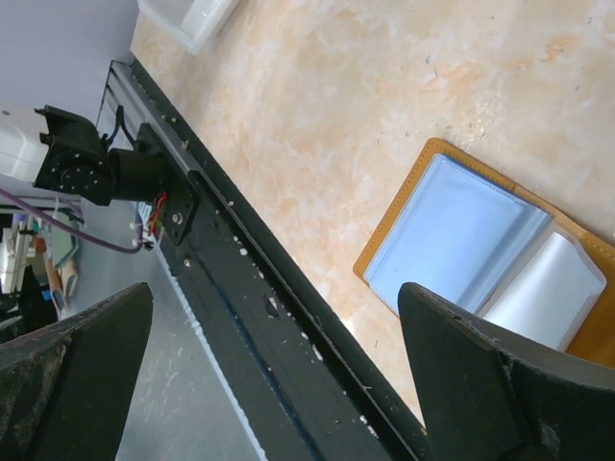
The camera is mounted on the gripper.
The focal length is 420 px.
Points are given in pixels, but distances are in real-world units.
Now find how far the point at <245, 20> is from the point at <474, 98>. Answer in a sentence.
The estimated distance from the point at <245, 20> to the point at <474, 98> is 26.2 centimetres.

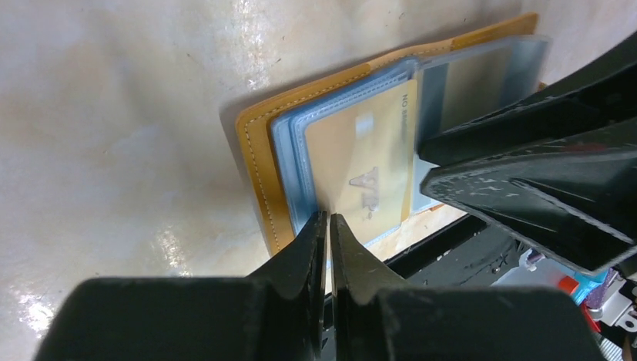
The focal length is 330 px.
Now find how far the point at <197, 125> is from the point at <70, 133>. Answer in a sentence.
The estimated distance from the point at <197, 125> to the point at <70, 133> is 3.4 centimetres.

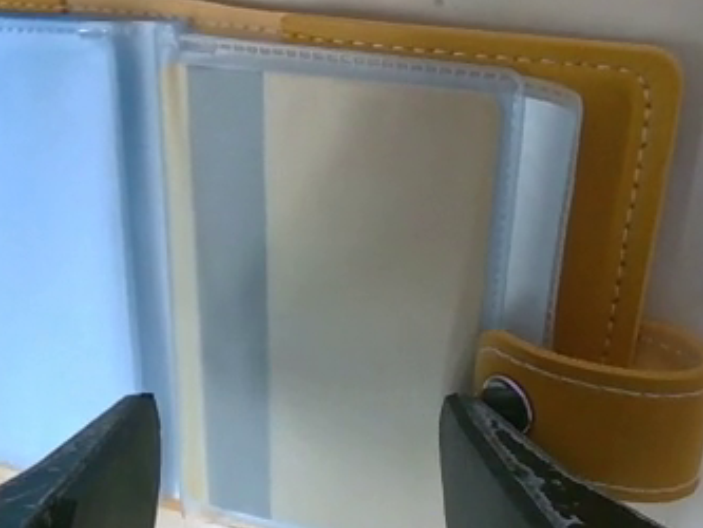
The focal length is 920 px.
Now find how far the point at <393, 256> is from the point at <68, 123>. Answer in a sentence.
The estimated distance from the point at <393, 256> to the point at <68, 123> is 6.3 centimetres.

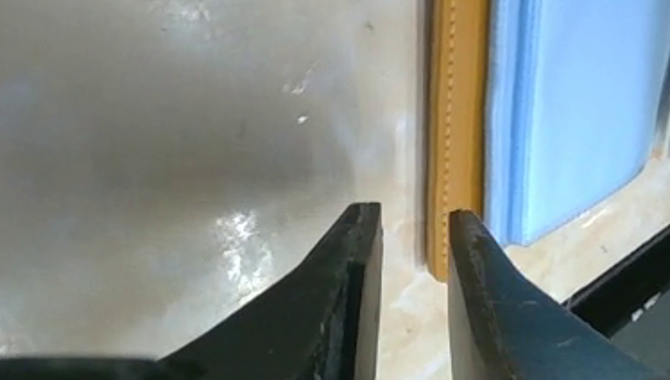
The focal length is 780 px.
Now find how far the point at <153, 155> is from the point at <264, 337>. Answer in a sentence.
The estimated distance from the point at <153, 155> to the point at <264, 337> is 5.2 centimetres.

